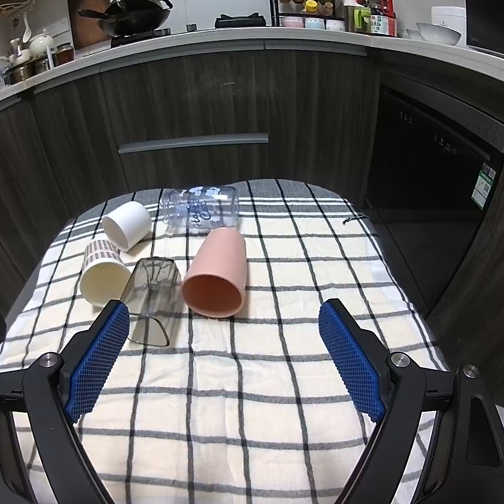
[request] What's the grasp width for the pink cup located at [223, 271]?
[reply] 68 mm.
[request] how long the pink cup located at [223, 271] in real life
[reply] 118 mm.
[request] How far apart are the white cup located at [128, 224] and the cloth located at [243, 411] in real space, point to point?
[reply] 312 mm.
